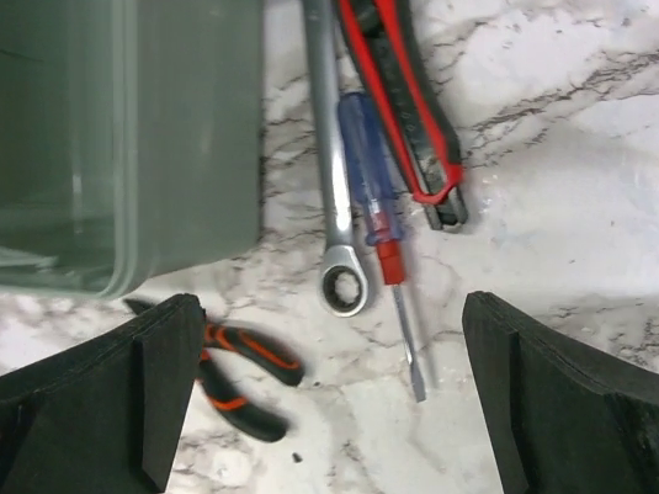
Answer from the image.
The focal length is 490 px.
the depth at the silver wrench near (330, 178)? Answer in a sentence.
Seen from the camera, the silver wrench near (330, 178) lies at a depth of 0.272 metres.
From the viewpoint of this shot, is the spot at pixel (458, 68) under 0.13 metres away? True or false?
False
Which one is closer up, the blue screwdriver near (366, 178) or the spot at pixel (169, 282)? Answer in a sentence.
Weighing the blue screwdriver near (366, 178) against the spot at pixel (169, 282) for camera distance, the nearer is the blue screwdriver near (366, 178).
